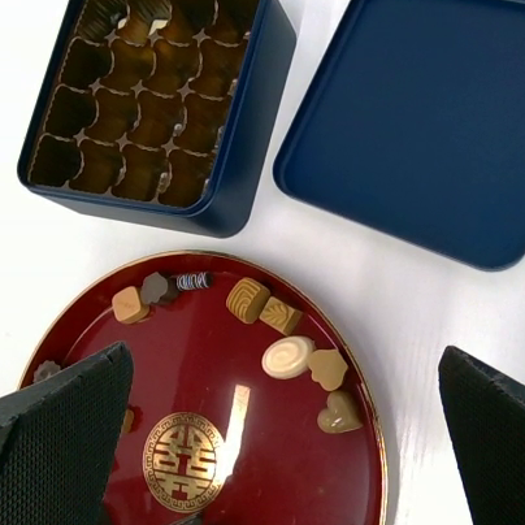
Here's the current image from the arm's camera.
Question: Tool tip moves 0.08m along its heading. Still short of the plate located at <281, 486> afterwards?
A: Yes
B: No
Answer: B

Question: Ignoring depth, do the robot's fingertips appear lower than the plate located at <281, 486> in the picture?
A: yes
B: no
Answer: B

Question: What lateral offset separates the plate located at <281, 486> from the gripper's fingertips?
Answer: left 0.005m

